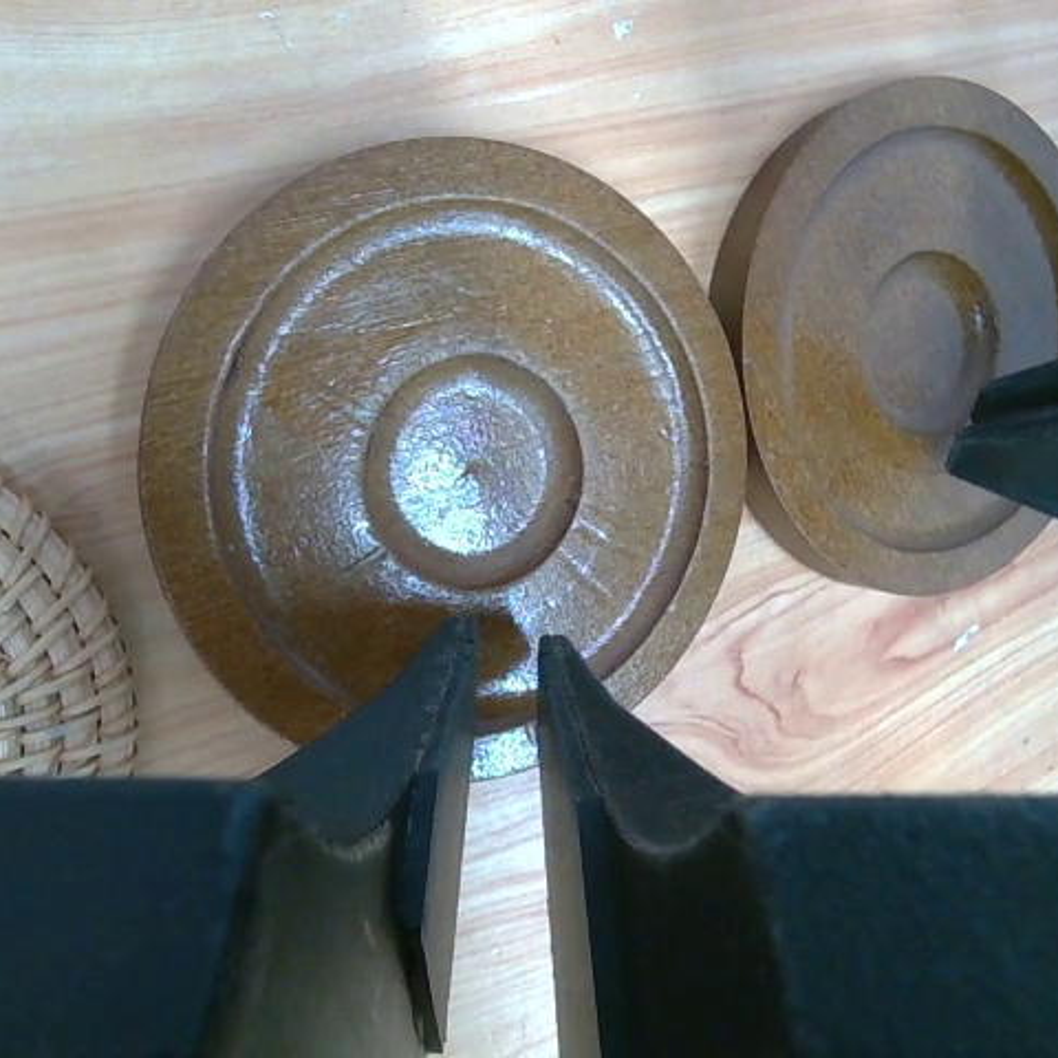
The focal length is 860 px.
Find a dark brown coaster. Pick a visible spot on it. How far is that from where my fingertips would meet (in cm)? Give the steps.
Where the fingertips would meet: at (500, 644), depth ≈ 14.9 cm
Dark brown coaster: at (911, 258), depth ≈ 18.2 cm
Ahead = object depth − fingertip depth = 18.2 − 14.9 = 3.3 cm
Right of the fingertips ≈ 8.7 cm
Down from the fingertips ≈ -7.8 cm
Total distance = √(ahead² + right² + down²) = √(3.3² + 8.7² + (-7.8)²) = 12.1 cm
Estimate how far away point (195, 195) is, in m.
0.13
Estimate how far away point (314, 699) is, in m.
0.14
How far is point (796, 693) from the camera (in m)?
0.20
